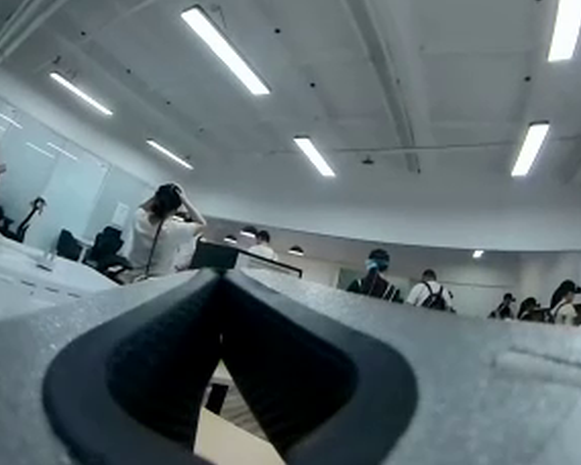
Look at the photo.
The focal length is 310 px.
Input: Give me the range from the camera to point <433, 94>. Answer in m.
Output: around 3.430 m
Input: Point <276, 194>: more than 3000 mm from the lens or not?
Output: yep
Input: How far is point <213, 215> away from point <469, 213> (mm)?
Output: around 4663 mm
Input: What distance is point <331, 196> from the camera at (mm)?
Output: around 5805 mm
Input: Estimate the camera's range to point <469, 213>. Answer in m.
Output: around 5.299 m
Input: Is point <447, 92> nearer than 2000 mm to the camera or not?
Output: nope
